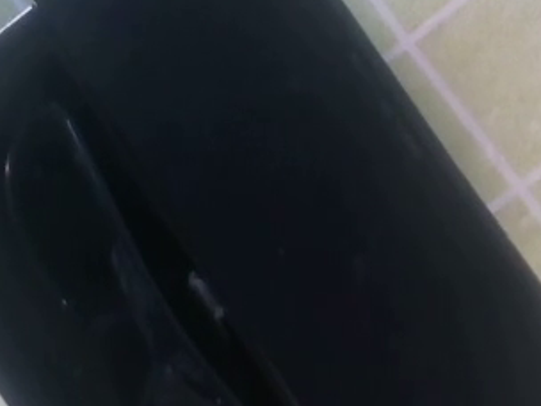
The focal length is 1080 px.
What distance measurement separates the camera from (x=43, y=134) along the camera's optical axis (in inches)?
10.62

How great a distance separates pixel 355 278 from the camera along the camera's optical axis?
0.778 ft

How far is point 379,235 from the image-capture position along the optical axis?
233mm

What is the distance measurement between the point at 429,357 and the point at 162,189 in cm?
7.6

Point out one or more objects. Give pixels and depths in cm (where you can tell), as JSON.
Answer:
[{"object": "glasses", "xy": [173, 396]}, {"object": "case", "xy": [342, 264], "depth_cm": 23.8}]

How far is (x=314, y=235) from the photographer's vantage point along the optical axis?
0.24m

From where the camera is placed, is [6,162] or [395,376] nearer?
[395,376]

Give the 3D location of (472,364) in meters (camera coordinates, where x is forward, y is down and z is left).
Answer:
(0.225, 0.034, -0.043)

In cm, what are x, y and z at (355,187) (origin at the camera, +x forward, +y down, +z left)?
(23.5, -0.3, -1.8)

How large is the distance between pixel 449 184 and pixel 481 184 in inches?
2.17

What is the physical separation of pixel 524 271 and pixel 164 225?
8.9 centimetres

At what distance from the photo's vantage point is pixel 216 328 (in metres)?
0.26

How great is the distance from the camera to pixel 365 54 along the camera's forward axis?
0.763 feet

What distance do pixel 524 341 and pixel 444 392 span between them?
0.02 meters

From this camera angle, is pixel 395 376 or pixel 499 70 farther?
pixel 499 70

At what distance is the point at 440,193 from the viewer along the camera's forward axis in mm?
225

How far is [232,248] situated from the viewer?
0.25 m
